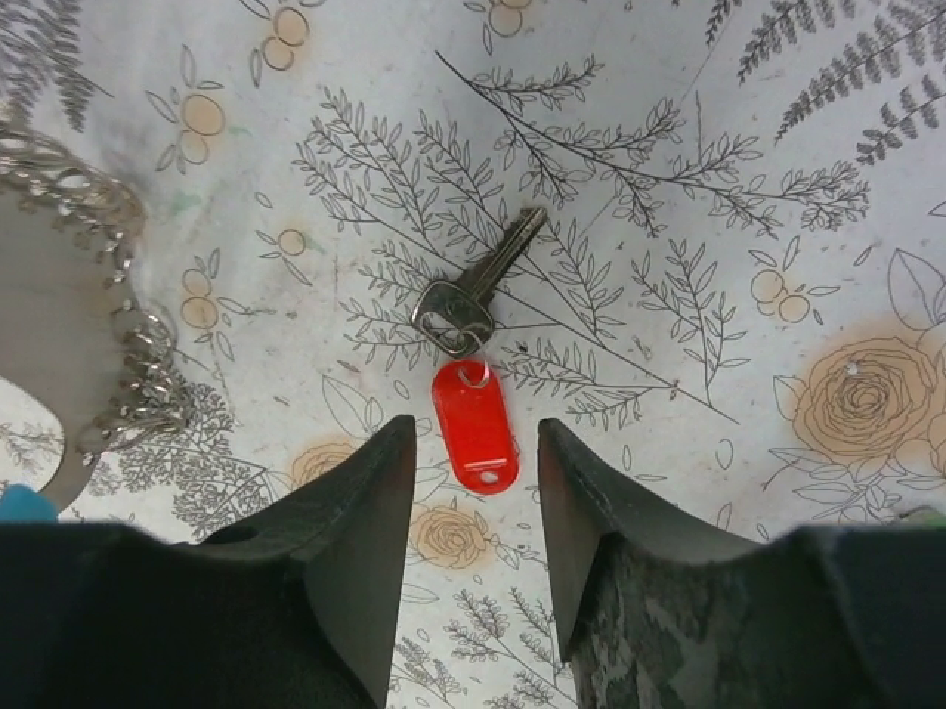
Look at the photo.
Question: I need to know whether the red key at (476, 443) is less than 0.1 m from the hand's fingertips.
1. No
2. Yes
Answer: 2.

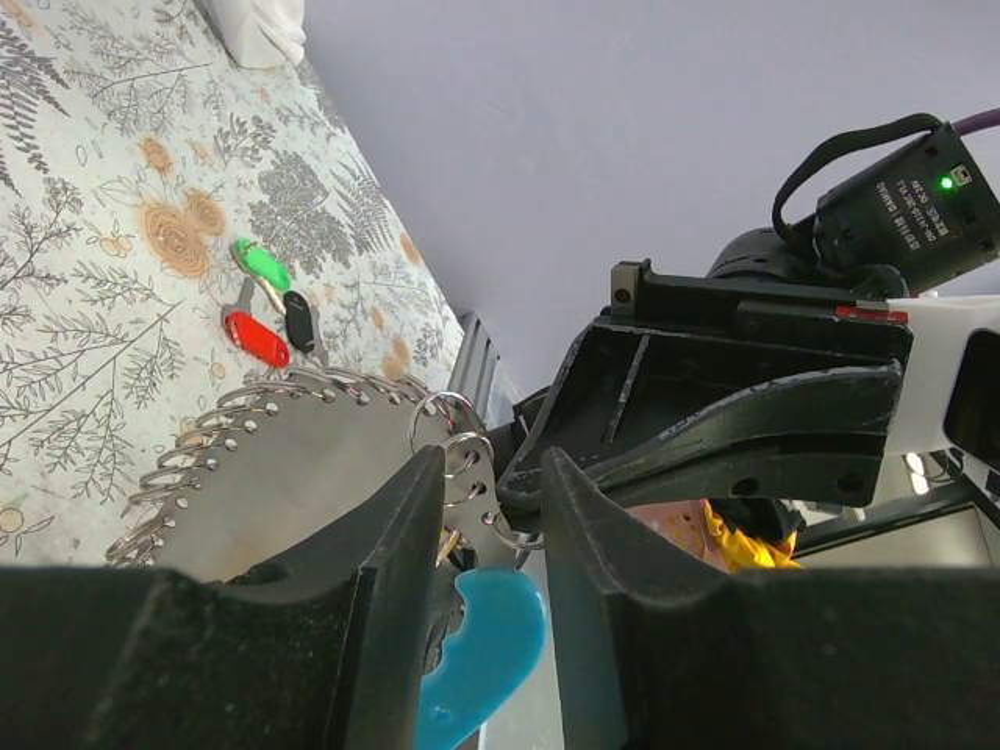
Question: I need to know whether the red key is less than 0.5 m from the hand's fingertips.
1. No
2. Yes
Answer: 2.

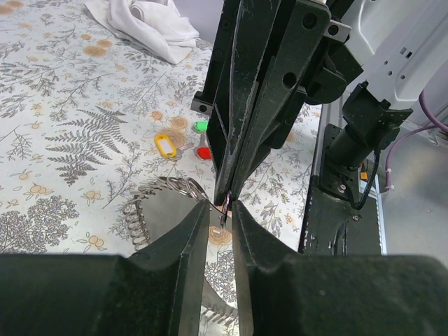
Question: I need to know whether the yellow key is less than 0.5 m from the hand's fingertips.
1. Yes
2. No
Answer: 1.

